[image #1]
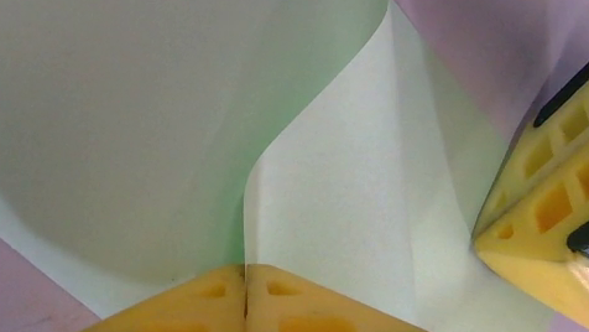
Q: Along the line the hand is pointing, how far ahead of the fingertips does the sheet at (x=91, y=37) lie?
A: roughly 2.3 cm
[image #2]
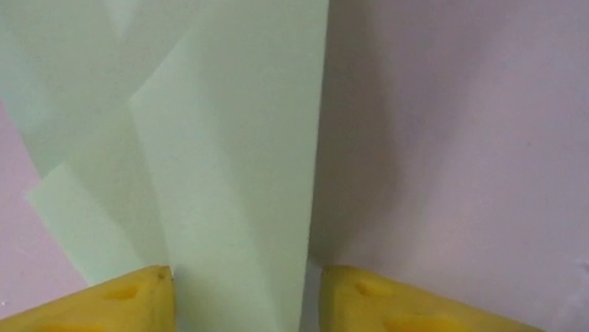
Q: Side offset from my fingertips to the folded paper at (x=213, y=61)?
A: left by 0.7 cm
